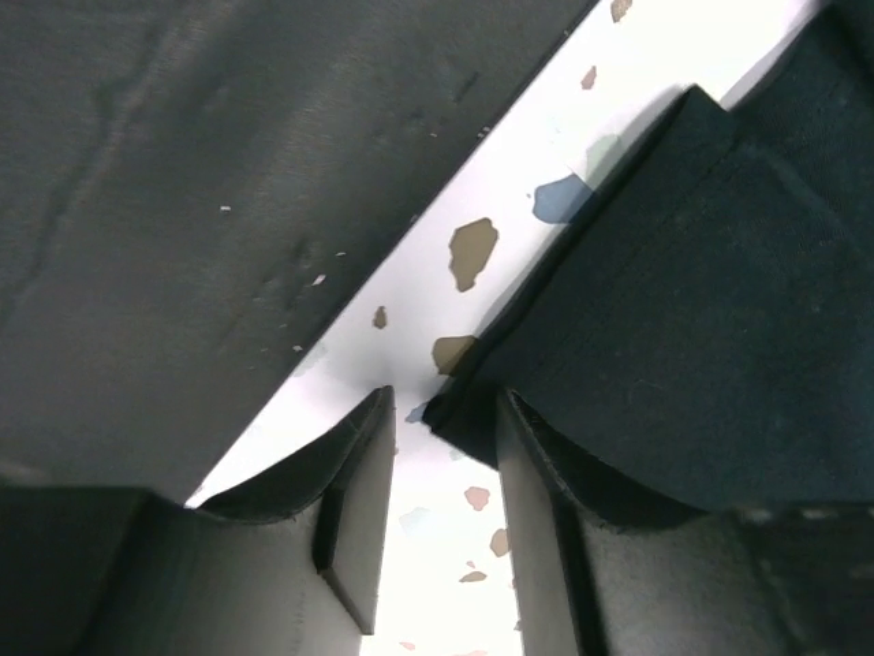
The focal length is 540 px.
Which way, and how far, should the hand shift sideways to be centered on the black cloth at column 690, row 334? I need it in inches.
Right 2.7 in.
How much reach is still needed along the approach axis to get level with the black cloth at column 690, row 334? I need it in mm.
15 mm.
